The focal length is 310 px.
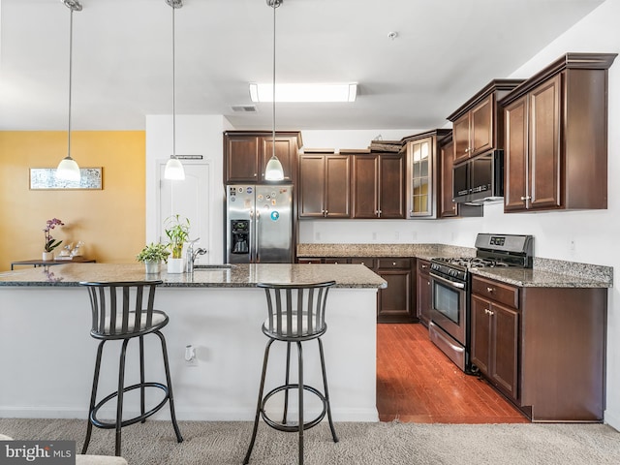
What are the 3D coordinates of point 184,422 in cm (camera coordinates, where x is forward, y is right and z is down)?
(204, -84, 127)

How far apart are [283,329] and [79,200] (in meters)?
4.74

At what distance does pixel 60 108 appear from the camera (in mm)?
3941

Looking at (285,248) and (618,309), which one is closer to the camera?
(618,309)

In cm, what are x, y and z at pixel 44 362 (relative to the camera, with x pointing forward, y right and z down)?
(211, -183, 90)

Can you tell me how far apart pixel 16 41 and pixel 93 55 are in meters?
0.53

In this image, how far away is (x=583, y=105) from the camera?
2004 mm

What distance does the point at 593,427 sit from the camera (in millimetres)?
1996

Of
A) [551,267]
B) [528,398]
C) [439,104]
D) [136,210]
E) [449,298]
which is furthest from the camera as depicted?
[136,210]

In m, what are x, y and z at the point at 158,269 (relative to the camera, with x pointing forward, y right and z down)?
(2.23, -1.10, 0.27)

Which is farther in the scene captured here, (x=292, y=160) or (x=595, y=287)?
(x=292, y=160)

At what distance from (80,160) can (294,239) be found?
3.65m

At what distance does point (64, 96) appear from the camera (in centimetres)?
359

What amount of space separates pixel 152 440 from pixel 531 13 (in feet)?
12.5

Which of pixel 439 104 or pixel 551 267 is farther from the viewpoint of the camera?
pixel 439 104

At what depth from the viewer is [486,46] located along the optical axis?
2.60 meters

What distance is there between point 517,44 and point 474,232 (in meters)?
2.03

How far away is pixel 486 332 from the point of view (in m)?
2.45

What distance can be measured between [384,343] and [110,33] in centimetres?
387

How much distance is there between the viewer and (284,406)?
2051 mm

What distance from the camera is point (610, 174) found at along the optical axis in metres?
2.00

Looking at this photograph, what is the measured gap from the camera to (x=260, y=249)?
3.93 m

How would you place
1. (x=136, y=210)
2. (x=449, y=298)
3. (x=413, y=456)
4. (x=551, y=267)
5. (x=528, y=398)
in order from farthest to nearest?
(x=136, y=210) → (x=449, y=298) → (x=551, y=267) → (x=528, y=398) → (x=413, y=456)
